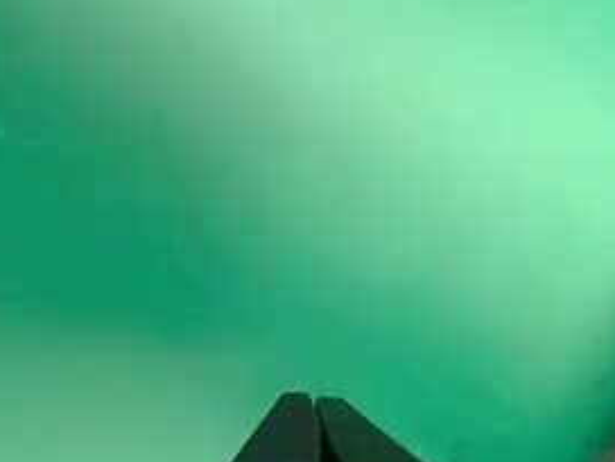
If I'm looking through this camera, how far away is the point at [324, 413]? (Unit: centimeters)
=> 9.7 cm
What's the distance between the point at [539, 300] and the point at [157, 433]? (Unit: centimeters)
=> 8.3 cm
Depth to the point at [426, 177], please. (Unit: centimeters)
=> 13.1 cm
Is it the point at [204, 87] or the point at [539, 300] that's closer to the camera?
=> the point at [204, 87]
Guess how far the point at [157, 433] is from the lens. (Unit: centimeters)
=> 12.1 cm
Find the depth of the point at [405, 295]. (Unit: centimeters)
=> 13.8 cm
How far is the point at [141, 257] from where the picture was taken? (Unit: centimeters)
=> 11.0 cm
